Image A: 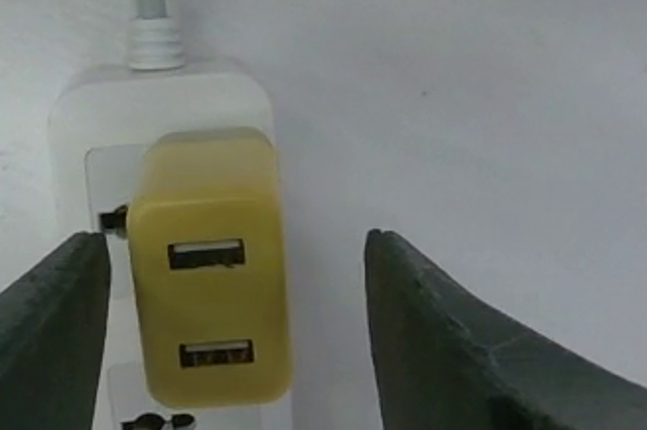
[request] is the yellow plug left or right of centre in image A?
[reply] left
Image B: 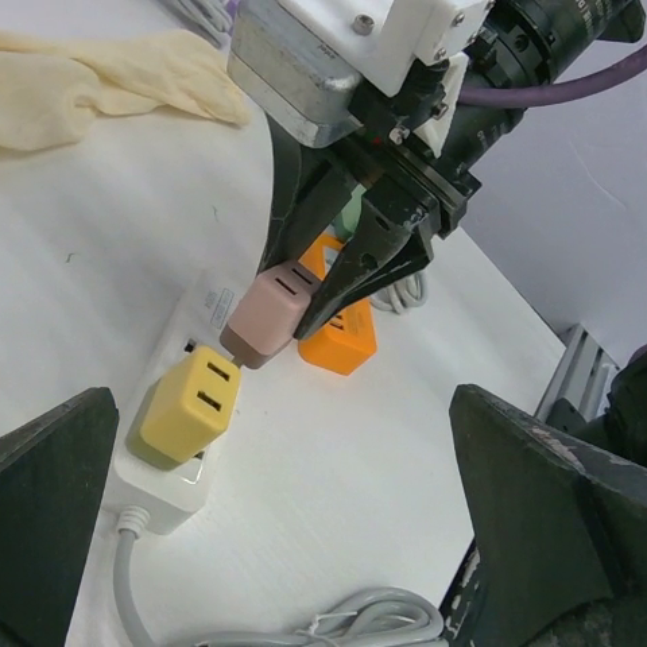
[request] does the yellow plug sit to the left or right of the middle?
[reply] left
